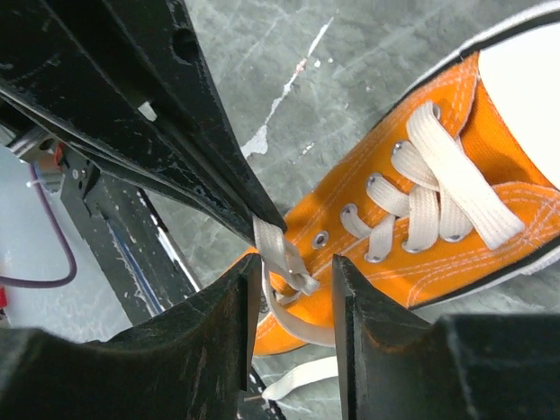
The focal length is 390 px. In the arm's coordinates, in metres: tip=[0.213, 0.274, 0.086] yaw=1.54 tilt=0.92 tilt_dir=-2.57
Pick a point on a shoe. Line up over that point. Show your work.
Shoe: at (522, 143)
Where the gripper would land: (327, 252)
Gap right in the image ≈ 0.069 m
Gap up in the image ≈ 0.045 m
Image right, in the arm's axes = (cos(yaw), sin(yaw)) = (cos(1.54), sin(1.54)) = (0.031, 1.000)
Image up, in the arm's axes = (-sin(yaw), cos(yaw)) = (-1.000, 0.031)
Move = gap right · image right + gap up · image up = 0.069 · (0.031, 1.000) + 0.045 · (-1.000, 0.031) = (-0.043, 0.070) m
Target = tip + move = (0.213, 0.274) + (-0.043, 0.070) = (0.170, 0.344) m
Length of the move = √((-0.043)² + 0.070²) = 0.082 m
Lined up before the move (within 0.02 m)? 0.082 ≥ 0.02, so no
